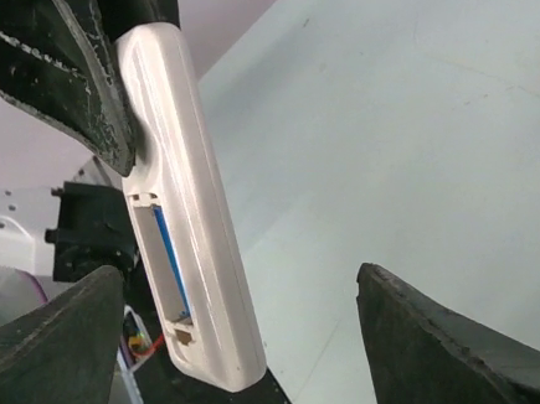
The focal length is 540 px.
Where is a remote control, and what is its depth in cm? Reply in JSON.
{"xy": [194, 226], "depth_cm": 17.4}
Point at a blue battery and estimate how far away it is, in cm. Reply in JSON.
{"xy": [168, 247], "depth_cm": 18.6}
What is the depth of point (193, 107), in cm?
17.5
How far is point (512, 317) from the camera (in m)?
0.352
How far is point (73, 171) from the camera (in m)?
0.791
